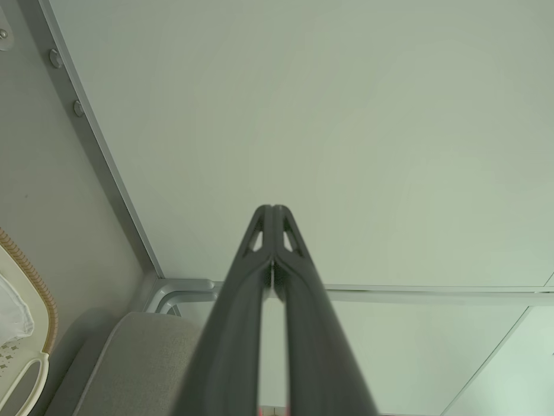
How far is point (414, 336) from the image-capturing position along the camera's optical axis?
3.134 feet

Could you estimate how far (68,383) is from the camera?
563mm

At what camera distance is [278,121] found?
22.41 inches

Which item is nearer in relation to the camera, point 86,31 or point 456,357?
point 86,31

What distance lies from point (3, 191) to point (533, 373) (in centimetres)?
166.7

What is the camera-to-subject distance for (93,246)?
68.8 centimetres

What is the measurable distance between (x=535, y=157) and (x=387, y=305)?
20.66 inches

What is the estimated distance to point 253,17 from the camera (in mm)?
460

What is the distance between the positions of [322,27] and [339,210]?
383mm

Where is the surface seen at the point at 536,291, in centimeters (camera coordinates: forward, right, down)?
(79.9, 71.1, 22.8)

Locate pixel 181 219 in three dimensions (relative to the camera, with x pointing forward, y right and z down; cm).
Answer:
(74.2, -24.8, 3.0)

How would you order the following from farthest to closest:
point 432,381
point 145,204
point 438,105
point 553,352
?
point 432,381
point 553,352
point 145,204
point 438,105

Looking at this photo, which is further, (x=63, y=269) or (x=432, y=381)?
(x=432, y=381)

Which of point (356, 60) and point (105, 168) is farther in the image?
point (105, 168)

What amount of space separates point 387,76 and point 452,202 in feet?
1.06

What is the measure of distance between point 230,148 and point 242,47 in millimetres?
199

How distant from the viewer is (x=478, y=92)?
500 mm

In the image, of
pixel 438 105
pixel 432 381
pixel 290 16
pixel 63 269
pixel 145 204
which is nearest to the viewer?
pixel 290 16

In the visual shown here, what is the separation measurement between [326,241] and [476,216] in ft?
1.11

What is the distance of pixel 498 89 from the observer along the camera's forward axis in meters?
0.49

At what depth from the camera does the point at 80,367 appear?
584mm

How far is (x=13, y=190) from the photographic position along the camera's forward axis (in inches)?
18.93

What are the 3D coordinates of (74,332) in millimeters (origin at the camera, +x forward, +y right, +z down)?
(625, -453, 281)
